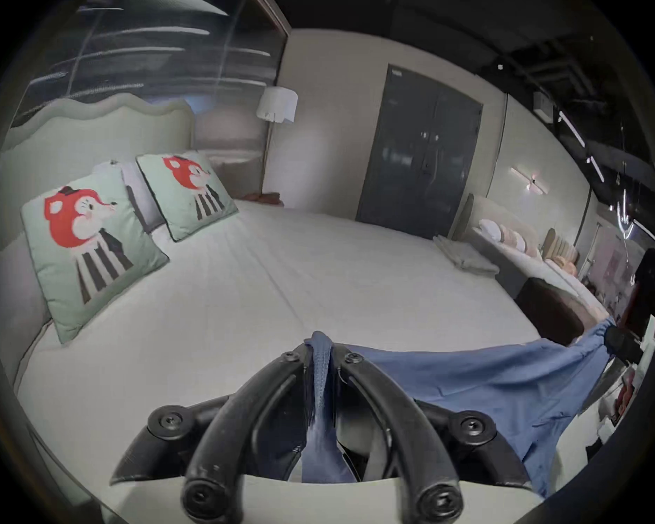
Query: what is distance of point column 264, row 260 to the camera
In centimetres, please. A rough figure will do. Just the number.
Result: 59
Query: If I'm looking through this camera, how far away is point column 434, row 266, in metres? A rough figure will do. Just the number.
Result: 0.80
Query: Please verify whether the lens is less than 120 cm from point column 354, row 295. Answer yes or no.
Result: Yes.
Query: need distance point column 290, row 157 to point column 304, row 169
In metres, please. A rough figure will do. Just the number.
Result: 0.25
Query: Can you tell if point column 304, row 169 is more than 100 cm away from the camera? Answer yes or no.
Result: Yes.
